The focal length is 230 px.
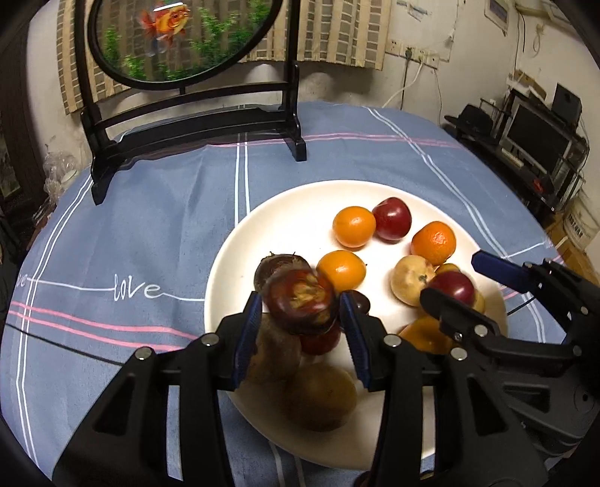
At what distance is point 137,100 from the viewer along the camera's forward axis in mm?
692

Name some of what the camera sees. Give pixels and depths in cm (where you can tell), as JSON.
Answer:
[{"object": "dark brown chestnut-like fruit", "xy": [300, 302], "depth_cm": 10.4}, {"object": "orange fruit", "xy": [341, 271], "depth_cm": 16.3}, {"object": "blue striped tablecloth", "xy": [158, 210], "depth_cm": 23.6}, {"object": "black wooden stand", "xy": [195, 124], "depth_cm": 30.9}, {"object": "white plate", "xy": [263, 210], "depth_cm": 20.2}, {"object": "round goldfish panel", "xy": [180, 38]}]

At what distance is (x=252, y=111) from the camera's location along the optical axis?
327mm

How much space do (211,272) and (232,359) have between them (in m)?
0.096

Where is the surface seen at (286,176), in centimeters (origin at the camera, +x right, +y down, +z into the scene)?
(-1.8, -8.2, 30.5)

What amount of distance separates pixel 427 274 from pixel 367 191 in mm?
112

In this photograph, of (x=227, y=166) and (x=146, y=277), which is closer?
(x=146, y=277)

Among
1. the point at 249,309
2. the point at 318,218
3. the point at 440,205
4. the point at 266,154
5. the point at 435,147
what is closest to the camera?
the point at 249,309

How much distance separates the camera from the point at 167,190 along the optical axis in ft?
0.854

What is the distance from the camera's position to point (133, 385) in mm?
49

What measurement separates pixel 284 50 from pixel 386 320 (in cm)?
90.7

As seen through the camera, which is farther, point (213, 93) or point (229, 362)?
point (213, 93)

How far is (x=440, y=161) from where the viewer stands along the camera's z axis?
347 mm

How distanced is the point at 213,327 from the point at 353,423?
4.46 inches

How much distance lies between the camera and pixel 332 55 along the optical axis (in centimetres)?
64.0

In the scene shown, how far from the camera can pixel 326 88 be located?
86.2 centimetres

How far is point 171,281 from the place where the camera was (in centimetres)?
18.2

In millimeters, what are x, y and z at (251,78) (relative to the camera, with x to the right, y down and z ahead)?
(-202, -658, 776)
